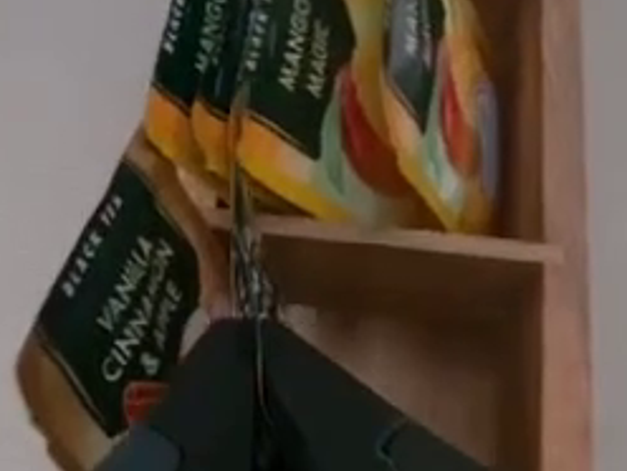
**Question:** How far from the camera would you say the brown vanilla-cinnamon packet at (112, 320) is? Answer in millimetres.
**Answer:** 123 millimetres

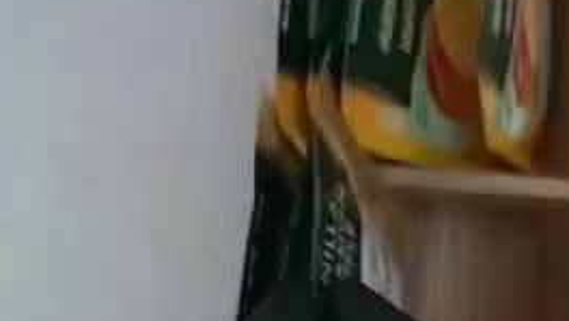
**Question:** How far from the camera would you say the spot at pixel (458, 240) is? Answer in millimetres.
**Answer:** 191 millimetres

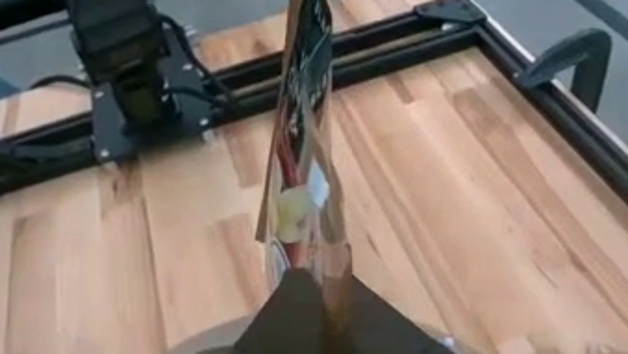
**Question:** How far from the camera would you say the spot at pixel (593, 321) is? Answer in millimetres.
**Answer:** 439 millimetres

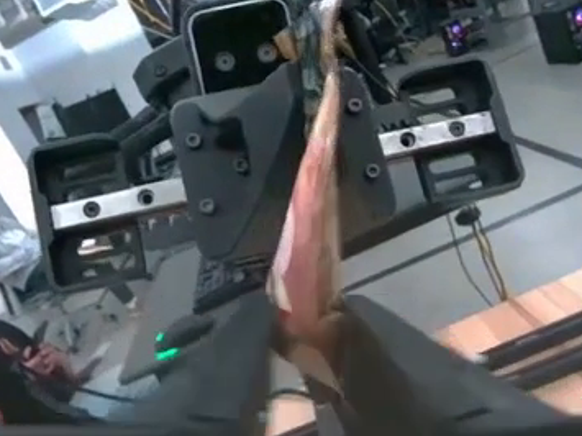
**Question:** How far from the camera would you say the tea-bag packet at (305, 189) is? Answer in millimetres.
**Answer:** 101 millimetres

